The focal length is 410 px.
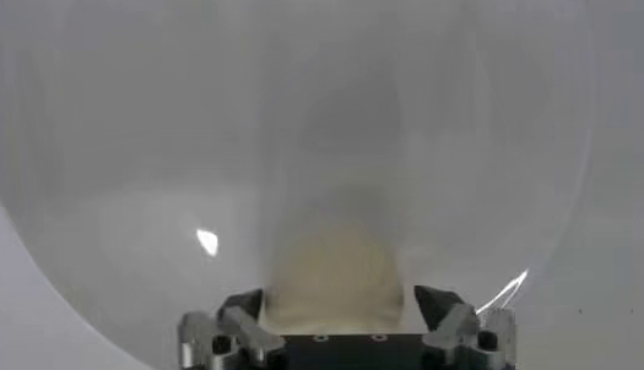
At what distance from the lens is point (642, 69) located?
0.834 ft

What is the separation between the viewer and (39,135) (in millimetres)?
198

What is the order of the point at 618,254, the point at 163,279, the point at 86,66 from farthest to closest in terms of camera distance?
the point at 618,254 > the point at 163,279 > the point at 86,66

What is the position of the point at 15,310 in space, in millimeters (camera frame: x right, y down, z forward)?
(-171, 70, 219)

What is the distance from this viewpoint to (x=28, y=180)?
19.8cm

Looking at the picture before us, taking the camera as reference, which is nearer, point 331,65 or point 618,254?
point 331,65

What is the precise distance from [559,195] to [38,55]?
0.964ft

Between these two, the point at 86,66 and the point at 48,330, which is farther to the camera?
the point at 48,330

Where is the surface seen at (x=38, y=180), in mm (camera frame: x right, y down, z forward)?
(-141, -2, 200)

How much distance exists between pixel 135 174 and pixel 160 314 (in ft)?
0.259

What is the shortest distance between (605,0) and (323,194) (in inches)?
8.07

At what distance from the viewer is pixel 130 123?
0.692ft

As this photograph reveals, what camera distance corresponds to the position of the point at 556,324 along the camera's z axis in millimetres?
269

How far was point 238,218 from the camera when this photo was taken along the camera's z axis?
22.7 cm

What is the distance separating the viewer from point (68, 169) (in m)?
0.205

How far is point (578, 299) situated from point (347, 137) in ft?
0.642

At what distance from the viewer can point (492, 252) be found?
0.250 m

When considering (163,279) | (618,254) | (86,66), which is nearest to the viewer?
(86,66)

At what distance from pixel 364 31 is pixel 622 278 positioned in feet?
0.799

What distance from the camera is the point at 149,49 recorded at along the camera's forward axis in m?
0.208

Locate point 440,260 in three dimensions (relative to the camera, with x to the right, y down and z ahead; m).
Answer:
(0.073, 0.047, 0.247)

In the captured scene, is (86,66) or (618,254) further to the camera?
(618,254)

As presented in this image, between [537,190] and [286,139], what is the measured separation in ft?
0.512
